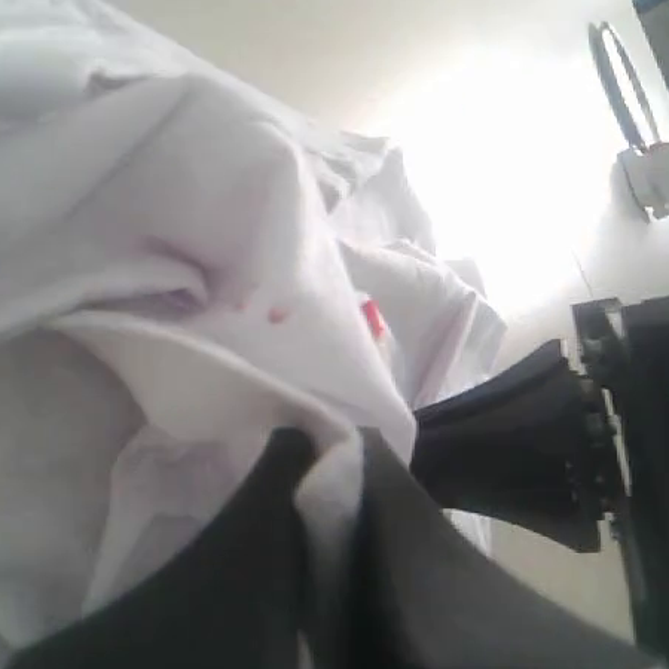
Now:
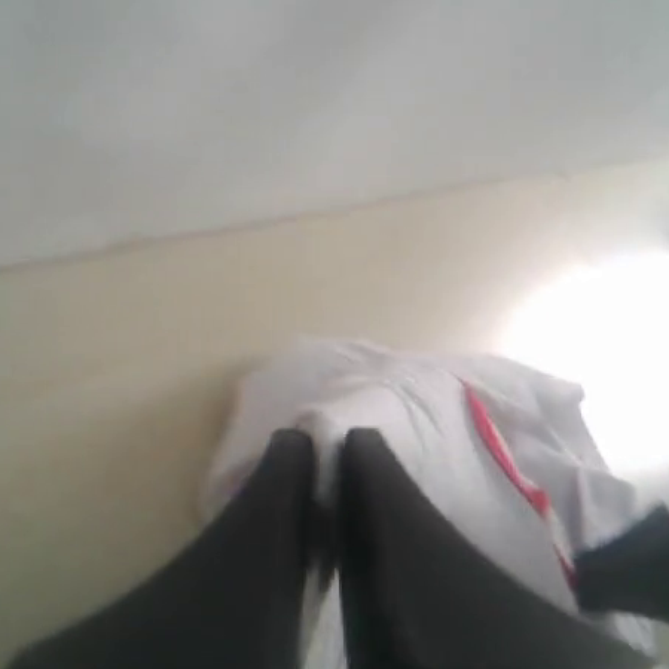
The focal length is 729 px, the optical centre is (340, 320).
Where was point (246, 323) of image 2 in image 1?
out of view
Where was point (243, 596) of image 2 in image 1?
on the gripper
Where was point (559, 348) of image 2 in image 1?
[424, 132]
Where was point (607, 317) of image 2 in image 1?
[487, 109]
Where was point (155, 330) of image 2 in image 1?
out of view
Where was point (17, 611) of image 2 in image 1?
out of view
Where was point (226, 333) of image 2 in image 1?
out of view
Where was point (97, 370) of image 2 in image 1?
out of view
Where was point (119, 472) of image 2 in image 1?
out of view
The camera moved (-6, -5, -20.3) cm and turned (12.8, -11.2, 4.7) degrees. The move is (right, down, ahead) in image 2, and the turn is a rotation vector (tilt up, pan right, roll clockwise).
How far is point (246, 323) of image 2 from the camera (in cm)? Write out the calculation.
Same point in image 1: out of view, so can't triangulate
Depth ≈ 43.2 cm
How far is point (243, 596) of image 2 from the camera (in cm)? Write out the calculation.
Same point in image 1: it moves with the camera, so can't triangulate
Depth ≈ 6.6 cm
